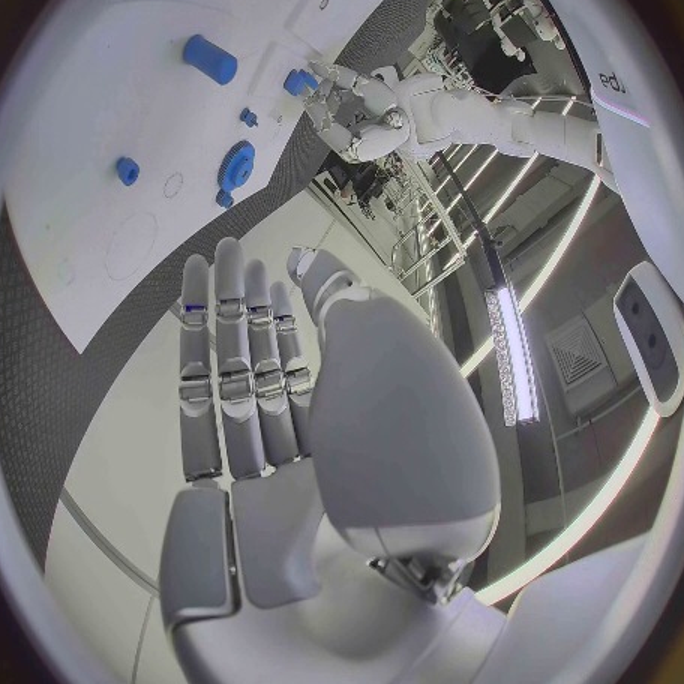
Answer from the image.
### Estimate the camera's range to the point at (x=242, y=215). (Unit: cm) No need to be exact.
Approximately 38 centimetres.

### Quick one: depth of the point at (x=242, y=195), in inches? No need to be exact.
The camera is 12 inches from the point at (x=242, y=195).

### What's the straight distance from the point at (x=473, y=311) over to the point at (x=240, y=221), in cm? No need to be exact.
It's about 303 centimetres.

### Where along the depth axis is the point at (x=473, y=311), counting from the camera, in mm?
About 2559 millimetres.

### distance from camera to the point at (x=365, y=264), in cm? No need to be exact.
It's roughly 149 centimetres from the lens.

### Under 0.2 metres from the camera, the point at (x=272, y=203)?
No

